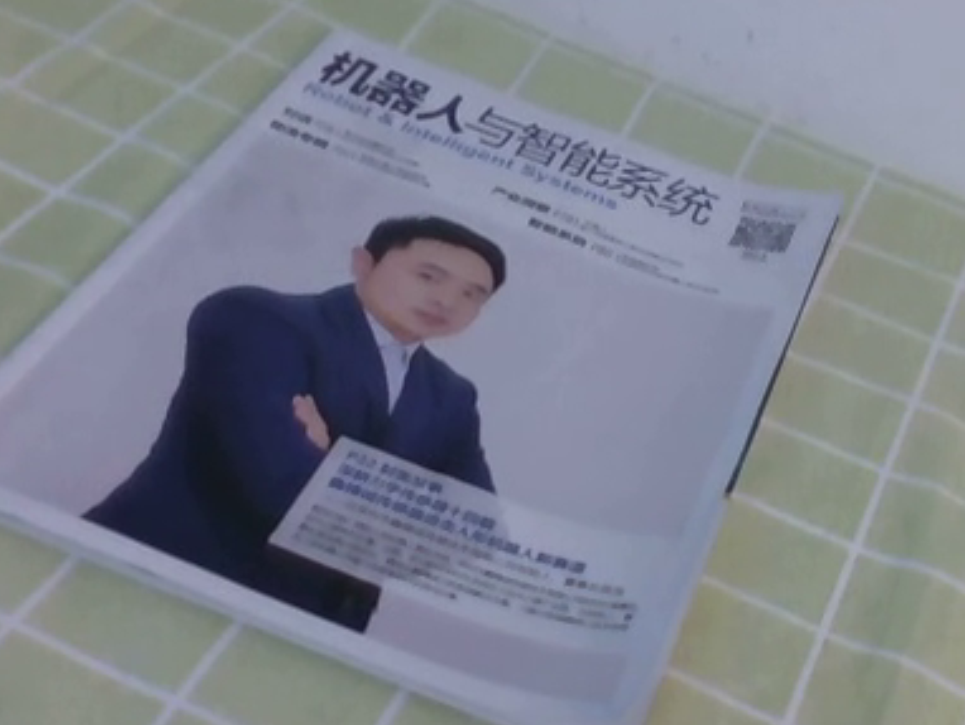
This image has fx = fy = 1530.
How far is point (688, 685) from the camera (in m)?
0.432
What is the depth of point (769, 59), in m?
0.616
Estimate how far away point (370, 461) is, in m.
0.461
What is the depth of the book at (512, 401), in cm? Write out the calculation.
True size ≈ 21.1 cm
Opposite edges: (116, 250), (730, 484)
Size in pixels = √((730 - 116)² + (484 - 250)²) = 657 px
Depth = focal length × true size / size in pixels = 1530 × 21.1 / 657 = 49.1 cm
